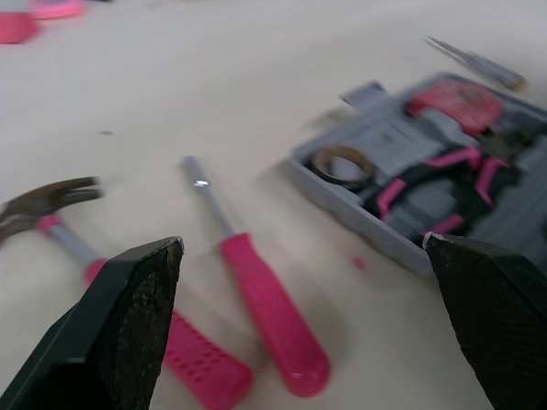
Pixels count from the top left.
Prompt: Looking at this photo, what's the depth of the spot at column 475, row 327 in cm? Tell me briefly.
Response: Estimated at 7.9cm.

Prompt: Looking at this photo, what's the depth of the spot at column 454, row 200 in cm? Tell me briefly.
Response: Estimated at 21.4cm.

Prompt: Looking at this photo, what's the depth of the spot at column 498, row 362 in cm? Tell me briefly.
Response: Estimated at 7.1cm.

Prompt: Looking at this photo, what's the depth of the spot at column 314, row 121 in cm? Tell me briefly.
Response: Estimated at 29.2cm.

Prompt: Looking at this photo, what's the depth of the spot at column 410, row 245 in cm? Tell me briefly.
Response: Estimated at 18.3cm.

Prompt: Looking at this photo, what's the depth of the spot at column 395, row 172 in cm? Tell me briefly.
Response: Estimated at 23.3cm.

